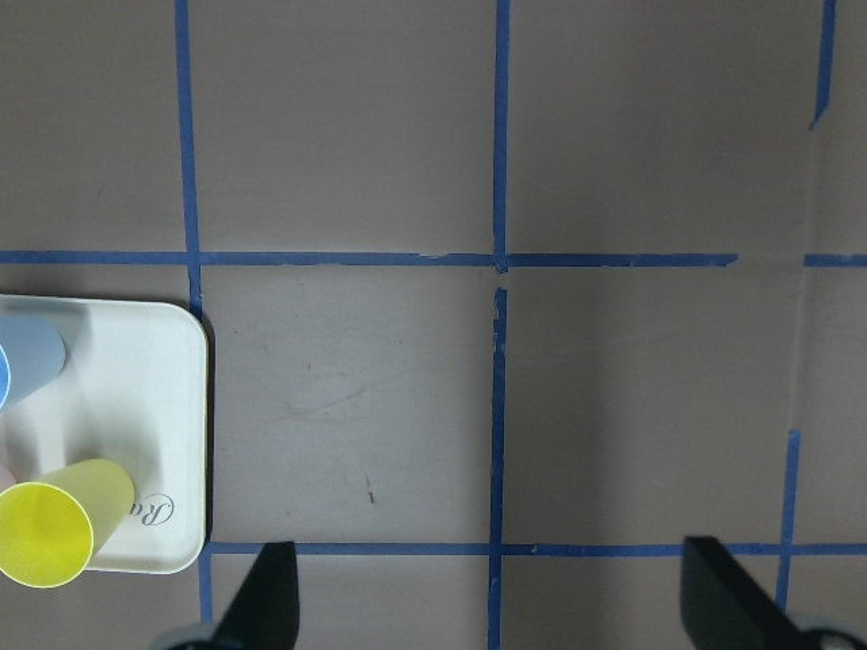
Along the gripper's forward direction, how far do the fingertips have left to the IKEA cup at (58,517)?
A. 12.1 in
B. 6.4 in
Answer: A
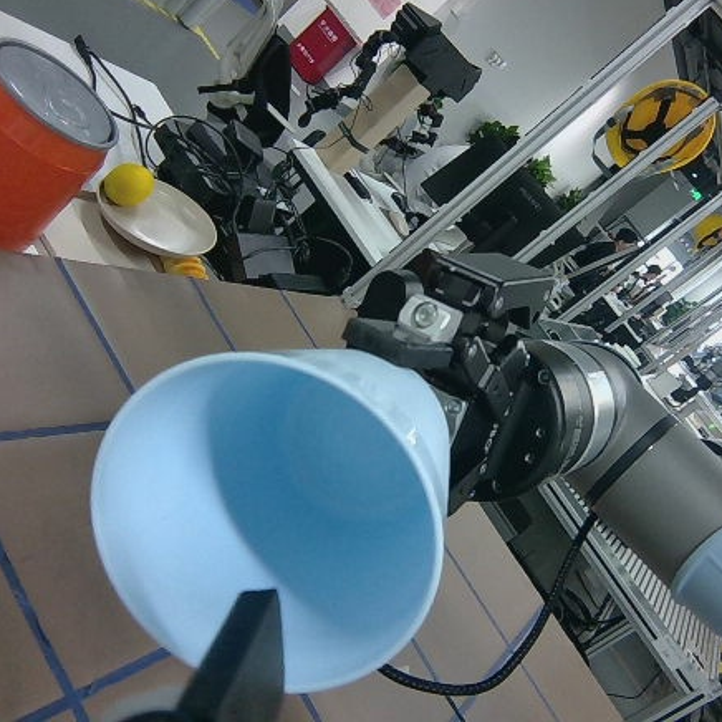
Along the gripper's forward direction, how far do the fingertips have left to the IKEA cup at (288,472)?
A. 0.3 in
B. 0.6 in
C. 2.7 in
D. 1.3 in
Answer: C
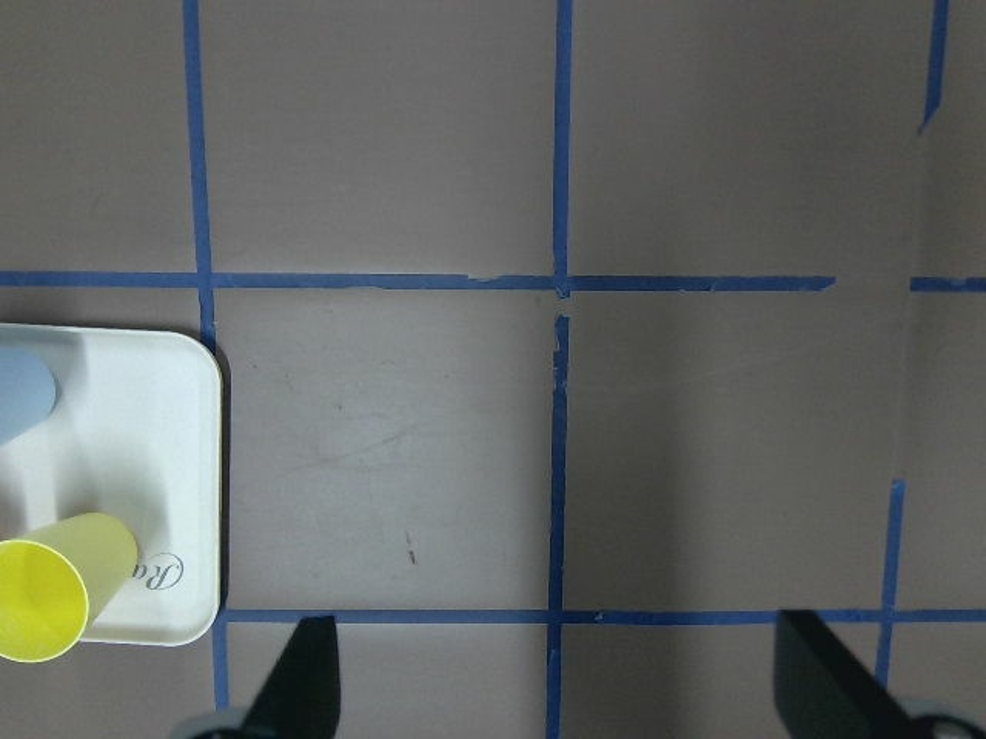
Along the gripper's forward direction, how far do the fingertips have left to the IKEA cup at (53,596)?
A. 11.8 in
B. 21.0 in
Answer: A
